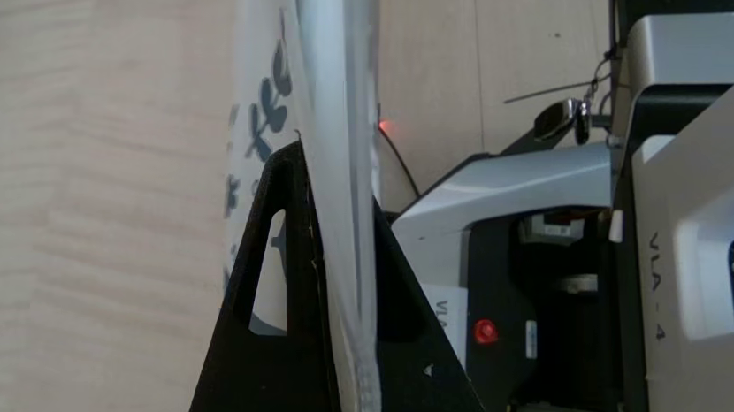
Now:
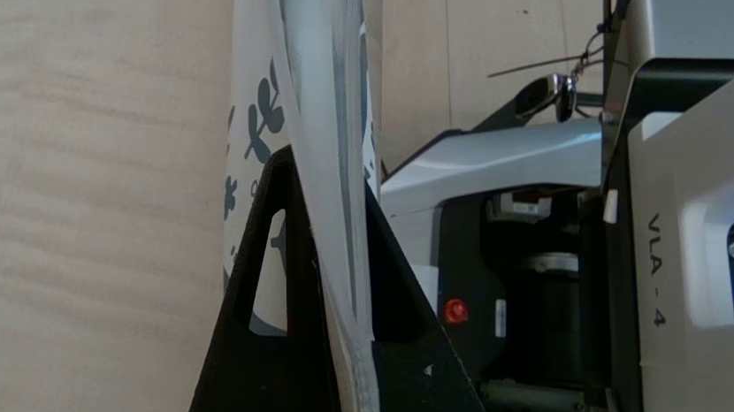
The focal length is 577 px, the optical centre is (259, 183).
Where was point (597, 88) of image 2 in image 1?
[610, 112]
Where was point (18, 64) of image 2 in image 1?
[63, 106]
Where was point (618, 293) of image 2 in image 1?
[627, 309]
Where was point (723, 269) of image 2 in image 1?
[723, 285]
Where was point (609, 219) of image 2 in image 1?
[615, 239]
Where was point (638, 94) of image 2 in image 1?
[639, 118]
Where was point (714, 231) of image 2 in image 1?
[712, 248]
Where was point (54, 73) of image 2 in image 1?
[93, 114]
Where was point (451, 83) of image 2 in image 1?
[483, 107]
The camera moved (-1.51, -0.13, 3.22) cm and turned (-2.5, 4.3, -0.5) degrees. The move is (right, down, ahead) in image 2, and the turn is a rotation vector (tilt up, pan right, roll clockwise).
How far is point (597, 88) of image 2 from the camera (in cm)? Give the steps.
In image 1: (610, 112)
Lens distortion: small
With the camera's turn undone = (610, 112) rotated by (2.5, -4.3, 0.5) degrees = (556, 93)
Shift in x = 556 - 597 = -41 px
Pixels from centre = 556 - 259 = 297 px
Depth = (focal length × move right - pixels from centre × move ahead) / shift = (577 × (-1.51) - 297 × 3.22) / (-41) = (-871.27 - 956.34) / (-41) = -1827.61 / (-41) = 44.6 cm
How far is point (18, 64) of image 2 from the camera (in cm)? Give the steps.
In image 1: (63, 106)
Lens distortion: small
With the camera's turn undone = (63, 106) rotated by (2.5, -4.3, 0.5) degrees = (13, 76)
Shift in y = 76 - 64 = 12 px
Pixels from centre = 76 - 183 = -107 px
Depth = (focal length × move down - pixels from centre × move ahead) / shift = (577 × (-0.13) - (-107) × 3.22) / 12 = (-75.01 - (-344.54)) / 12 = 269.53 / 12 = 22.5 cm
